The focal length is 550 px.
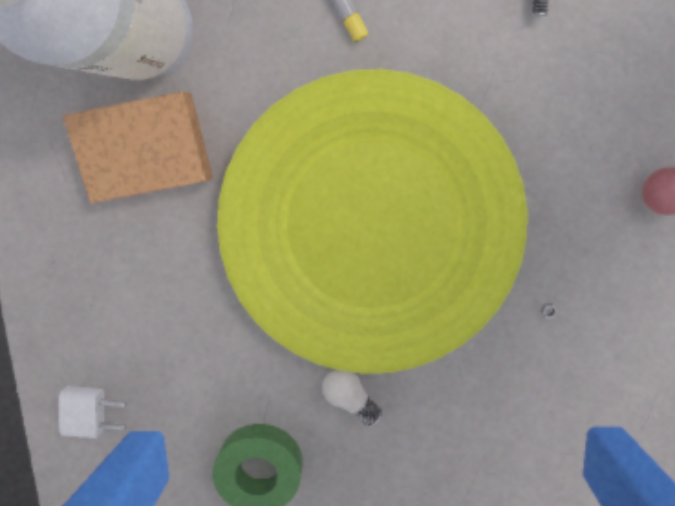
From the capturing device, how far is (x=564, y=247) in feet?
1.23

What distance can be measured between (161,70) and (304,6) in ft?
0.32

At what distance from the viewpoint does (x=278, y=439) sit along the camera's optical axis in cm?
40.3

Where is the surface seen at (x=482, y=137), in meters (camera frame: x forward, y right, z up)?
(0.342, 0.092, 0.073)

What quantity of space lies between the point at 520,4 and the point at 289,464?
351 millimetres

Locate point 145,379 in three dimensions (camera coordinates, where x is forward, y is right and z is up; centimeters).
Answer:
(41.0, -14.1, -9.3)

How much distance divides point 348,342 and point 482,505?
180 millimetres

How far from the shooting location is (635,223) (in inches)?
14.50

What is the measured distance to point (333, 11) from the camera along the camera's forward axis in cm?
34.4

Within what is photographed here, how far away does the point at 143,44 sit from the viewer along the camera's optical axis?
28.7 cm

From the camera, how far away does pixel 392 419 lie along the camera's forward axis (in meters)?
0.41

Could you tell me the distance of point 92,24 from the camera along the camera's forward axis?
0.792 ft

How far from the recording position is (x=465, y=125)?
1.121 feet

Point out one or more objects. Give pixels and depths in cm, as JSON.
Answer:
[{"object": "ball", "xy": [668, 190], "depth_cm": 33.4}, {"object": "bulb", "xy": [350, 397], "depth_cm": 37.9}, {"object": "box", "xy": [139, 147], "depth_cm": 34.9}, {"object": "plate", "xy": [372, 221], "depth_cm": 37.1}]
